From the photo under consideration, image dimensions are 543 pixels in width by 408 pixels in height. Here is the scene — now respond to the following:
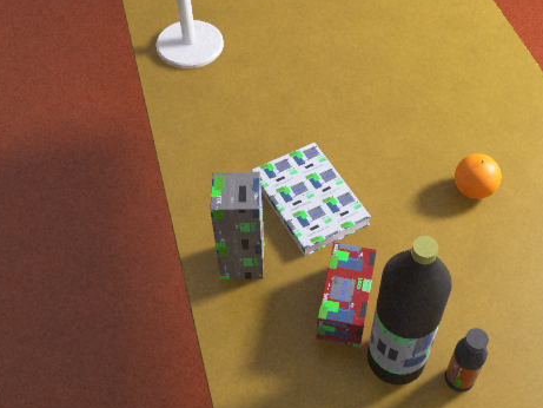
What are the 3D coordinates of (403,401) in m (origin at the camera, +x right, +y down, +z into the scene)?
(0.191, 0.286, 1.076)

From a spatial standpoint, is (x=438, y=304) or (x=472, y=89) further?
(x=472, y=89)

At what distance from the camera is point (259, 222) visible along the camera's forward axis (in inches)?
41.99

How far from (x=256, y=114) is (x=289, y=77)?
0.391 feet

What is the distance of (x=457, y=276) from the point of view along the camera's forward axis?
46.92 inches

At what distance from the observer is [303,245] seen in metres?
1.206

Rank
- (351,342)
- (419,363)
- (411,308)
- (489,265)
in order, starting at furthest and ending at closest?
(489,265) > (351,342) > (419,363) > (411,308)

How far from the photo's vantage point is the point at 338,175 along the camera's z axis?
1.287m

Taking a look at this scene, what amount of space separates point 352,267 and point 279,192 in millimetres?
214

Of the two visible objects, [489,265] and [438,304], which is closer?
[438,304]

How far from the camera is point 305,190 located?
1270 mm

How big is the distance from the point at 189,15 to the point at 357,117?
0.386 metres

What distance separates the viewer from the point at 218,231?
1.087 metres

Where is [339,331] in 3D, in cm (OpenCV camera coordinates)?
(10.1, 18.9, 109.8)

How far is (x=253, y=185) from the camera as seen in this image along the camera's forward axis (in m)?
1.064

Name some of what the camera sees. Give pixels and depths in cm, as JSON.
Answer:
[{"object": "book", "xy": [311, 198], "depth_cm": 125.9}, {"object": "bottle", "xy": [408, 313], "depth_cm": 90.9}, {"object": "box", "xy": [345, 295], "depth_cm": 109.7}]

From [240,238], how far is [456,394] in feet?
1.275

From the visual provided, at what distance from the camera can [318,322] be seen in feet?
3.571
